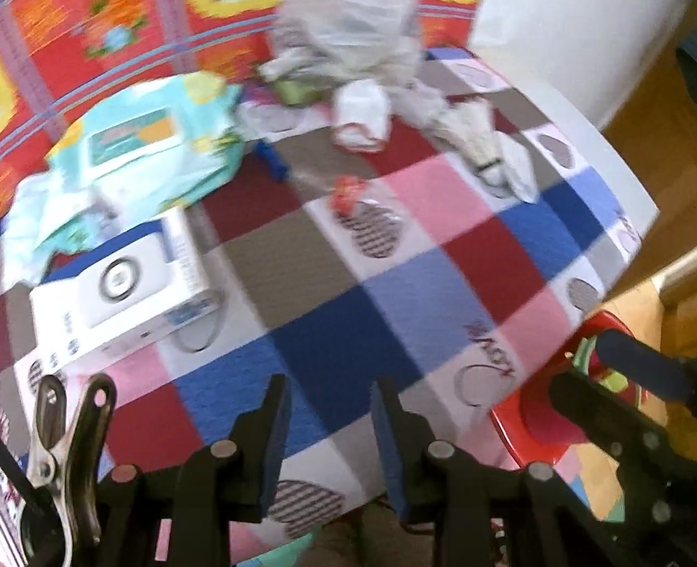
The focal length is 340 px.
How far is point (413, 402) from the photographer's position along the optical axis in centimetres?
20.8

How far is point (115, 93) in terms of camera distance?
9.14 inches

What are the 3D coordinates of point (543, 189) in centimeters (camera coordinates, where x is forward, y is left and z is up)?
(30.7, -21.1, 10.3)

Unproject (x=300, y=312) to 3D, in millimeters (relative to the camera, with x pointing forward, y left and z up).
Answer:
(225, 32, -19)

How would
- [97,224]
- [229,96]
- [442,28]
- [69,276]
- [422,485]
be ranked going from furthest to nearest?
[442,28] > [229,96] > [97,224] > [69,276] > [422,485]

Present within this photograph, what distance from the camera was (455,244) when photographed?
0.262 metres

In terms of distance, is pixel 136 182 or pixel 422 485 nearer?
pixel 422 485

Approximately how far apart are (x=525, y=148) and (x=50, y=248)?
505 millimetres

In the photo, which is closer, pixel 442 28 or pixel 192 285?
pixel 192 285

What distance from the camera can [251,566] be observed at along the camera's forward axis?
68.1cm

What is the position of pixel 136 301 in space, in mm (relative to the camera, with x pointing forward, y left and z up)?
(182, 134, -10)

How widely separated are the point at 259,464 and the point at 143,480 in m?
0.032

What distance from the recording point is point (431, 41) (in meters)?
0.397

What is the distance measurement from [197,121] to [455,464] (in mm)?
306

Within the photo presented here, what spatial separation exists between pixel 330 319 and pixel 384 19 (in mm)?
245

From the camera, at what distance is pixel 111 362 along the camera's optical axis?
190 mm

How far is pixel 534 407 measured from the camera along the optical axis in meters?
0.202

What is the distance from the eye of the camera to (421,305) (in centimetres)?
23.7

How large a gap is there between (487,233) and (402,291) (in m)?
0.101

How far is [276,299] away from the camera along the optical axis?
0.226 m

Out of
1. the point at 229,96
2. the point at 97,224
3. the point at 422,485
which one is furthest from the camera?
the point at 229,96

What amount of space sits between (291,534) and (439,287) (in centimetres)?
20.2
